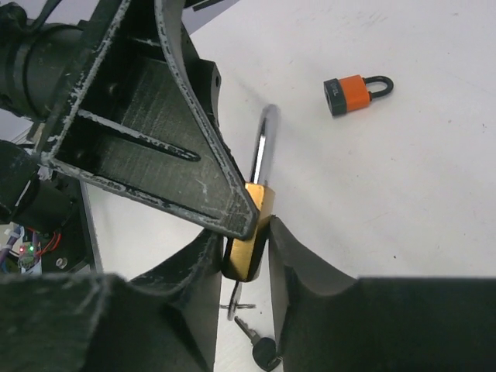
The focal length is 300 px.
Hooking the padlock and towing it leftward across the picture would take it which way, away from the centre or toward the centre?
toward the centre

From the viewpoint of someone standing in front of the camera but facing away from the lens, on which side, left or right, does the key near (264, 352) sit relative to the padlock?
left

